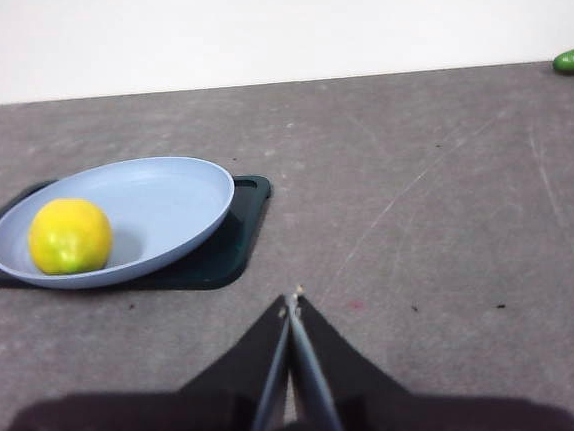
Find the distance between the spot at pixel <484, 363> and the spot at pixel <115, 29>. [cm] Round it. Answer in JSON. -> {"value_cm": 73}
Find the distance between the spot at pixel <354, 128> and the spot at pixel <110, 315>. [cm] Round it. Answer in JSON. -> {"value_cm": 36}
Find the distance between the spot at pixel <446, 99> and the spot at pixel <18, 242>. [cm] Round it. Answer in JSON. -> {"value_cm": 52}
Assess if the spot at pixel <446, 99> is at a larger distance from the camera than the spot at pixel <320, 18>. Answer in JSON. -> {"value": false}
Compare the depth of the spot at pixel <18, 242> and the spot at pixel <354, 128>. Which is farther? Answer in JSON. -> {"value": "spot at pixel <354, 128>"}
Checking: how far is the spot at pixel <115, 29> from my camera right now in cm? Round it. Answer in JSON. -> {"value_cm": 74}
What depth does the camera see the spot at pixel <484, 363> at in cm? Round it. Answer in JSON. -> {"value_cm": 25}
